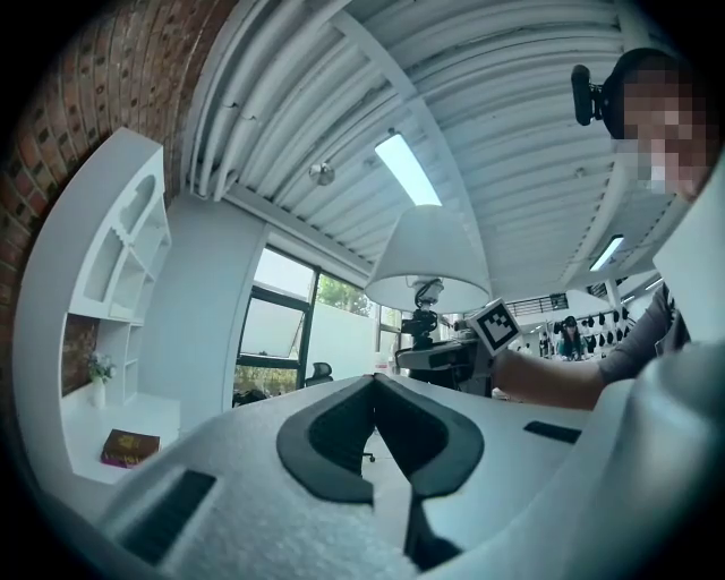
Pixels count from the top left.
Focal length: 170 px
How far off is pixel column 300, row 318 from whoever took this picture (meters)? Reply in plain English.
Roughly 2.37 metres.

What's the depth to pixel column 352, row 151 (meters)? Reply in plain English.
The depth is 1.26 metres.

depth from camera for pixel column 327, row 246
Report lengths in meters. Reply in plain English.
The depth is 2.48 metres.

